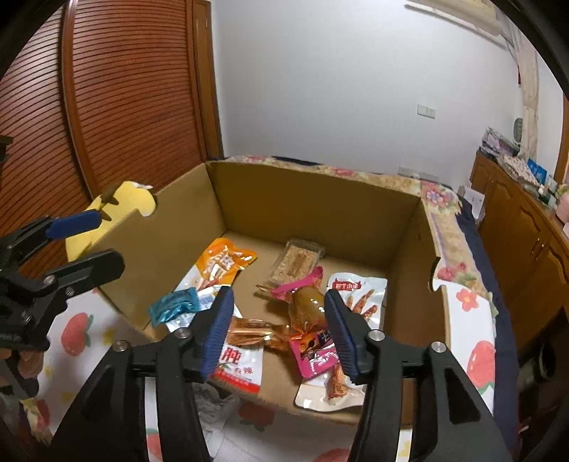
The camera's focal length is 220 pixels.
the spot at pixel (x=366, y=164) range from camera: 1.819 metres
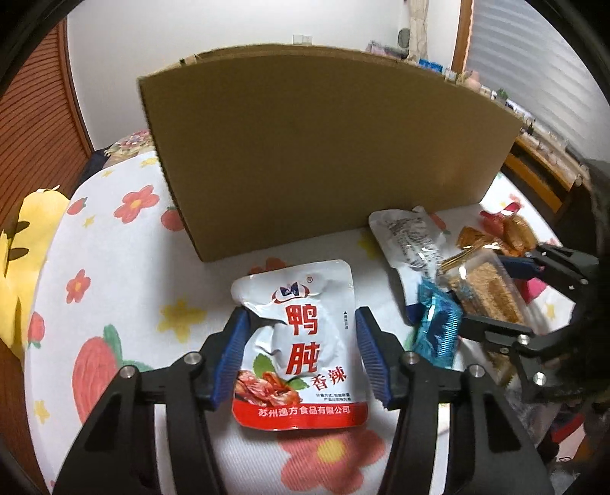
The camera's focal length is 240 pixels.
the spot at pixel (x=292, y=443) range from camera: 0.087 metres
